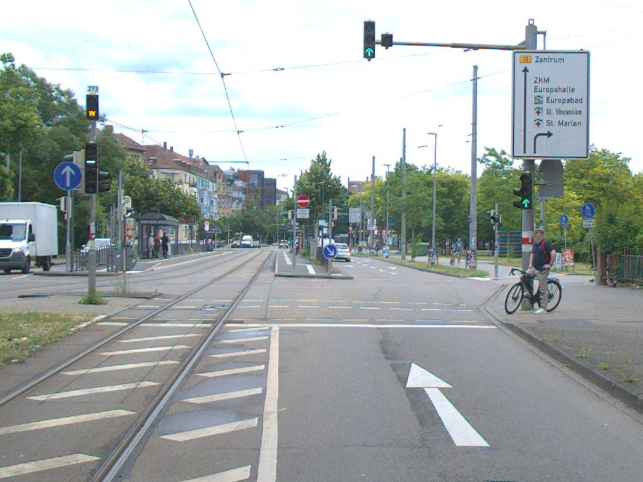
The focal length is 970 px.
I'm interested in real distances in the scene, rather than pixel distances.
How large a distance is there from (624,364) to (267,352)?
462 cm

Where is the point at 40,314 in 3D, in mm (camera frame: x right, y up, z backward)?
(-4907, -1221, -17498)

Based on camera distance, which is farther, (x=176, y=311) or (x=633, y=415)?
(x=176, y=311)

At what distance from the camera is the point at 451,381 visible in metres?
10.2

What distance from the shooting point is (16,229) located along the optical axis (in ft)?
144

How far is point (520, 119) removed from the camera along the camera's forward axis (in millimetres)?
22131

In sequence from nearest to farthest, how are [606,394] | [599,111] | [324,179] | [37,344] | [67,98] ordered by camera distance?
[606,394] < [37,344] < [599,111] < [324,179] < [67,98]

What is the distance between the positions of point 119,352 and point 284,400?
4.31 meters

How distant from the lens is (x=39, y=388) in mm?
9823

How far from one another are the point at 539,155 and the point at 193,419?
15.5 meters

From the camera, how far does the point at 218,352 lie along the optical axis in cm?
1283

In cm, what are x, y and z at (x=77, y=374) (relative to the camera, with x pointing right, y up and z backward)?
(-263, -138, -1075)

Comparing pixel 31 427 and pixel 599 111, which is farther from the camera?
pixel 599 111

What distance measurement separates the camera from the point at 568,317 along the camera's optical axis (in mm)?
18044

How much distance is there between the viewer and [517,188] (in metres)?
72.3

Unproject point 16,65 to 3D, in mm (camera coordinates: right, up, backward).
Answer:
(-18857, 10434, -61971)

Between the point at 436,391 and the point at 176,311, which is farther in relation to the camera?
the point at 176,311

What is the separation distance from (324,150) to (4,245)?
2368cm

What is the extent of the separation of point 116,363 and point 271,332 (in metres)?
3.97

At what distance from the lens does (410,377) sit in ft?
34.1

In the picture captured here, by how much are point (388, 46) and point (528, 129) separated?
12.2ft

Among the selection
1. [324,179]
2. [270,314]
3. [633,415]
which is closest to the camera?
[633,415]

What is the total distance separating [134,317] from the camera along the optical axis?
18440 millimetres
